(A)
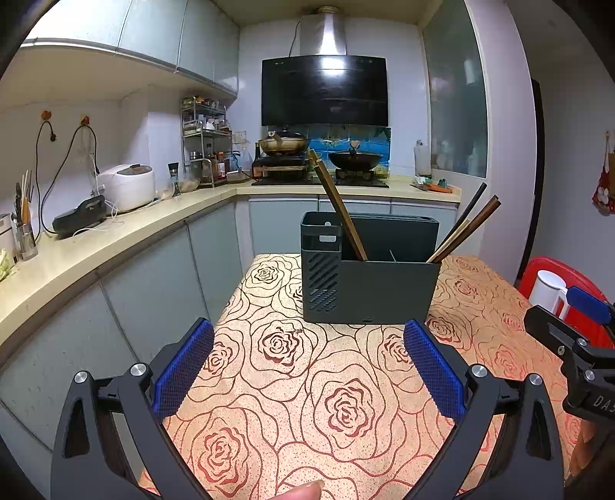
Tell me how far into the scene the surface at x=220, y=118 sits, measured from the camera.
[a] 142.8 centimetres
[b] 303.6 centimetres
[a]
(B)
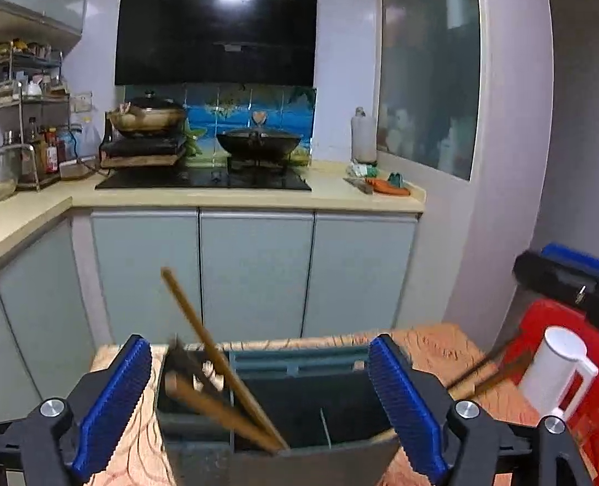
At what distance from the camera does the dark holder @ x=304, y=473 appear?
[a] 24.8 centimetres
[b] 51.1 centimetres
[a]
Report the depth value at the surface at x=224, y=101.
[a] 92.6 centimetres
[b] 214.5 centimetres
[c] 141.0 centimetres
[c]
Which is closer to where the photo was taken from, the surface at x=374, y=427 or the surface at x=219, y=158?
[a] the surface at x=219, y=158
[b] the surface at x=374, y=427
[b]
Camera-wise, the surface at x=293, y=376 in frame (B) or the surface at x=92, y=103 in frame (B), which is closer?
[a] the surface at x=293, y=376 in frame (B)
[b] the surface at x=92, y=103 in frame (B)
[a]
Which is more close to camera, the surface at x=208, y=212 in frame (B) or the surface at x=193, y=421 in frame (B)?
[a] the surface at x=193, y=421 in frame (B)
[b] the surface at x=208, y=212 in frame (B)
[a]
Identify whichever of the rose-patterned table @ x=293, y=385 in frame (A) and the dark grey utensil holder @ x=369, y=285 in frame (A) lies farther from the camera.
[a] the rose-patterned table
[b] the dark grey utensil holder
[b]
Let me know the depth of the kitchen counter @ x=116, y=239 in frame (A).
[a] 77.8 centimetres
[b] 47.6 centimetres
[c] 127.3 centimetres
[b]
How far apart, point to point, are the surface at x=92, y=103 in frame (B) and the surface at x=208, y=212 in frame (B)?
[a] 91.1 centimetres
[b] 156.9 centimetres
[a]
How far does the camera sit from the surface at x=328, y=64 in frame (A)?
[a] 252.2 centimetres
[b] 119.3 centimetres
[b]
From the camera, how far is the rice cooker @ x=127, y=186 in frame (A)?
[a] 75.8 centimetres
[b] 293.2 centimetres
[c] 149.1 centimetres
[a]
